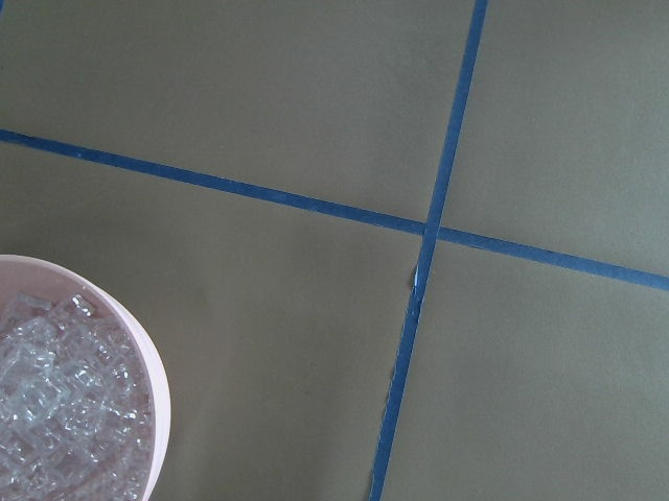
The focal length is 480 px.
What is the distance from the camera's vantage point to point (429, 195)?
37.6 centimetres

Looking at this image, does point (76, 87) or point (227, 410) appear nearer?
point (227, 410)

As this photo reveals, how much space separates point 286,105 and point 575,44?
23.9 centimetres

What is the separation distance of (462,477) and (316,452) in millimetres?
105

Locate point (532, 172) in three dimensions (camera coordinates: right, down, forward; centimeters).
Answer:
(15.3, -5.9, 37.5)

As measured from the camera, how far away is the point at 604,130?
0.378m

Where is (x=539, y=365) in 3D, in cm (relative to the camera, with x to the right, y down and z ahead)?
(14.9, 8.6, 35.3)

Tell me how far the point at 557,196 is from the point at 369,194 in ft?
0.474

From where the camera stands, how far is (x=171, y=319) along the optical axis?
14.52 inches

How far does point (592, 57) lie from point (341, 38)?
20.3 centimetres

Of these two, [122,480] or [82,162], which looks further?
[82,162]

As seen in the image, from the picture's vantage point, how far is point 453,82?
1.279ft

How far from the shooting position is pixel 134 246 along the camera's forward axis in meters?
0.379

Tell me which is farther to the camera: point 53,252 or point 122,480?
point 53,252

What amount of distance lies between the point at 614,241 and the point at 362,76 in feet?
0.767

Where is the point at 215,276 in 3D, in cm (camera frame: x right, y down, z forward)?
(-9.3, 2.1, 37.3)

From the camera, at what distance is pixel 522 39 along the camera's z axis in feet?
1.291

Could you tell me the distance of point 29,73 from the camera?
1.335 feet

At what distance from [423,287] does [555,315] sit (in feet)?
0.323

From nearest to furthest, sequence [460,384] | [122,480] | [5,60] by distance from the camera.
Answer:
[122,480] → [460,384] → [5,60]

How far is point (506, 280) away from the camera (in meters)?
0.363

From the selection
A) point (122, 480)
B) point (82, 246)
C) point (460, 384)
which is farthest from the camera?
point (82, 246)

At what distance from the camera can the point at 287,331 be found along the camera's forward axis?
1.194ft
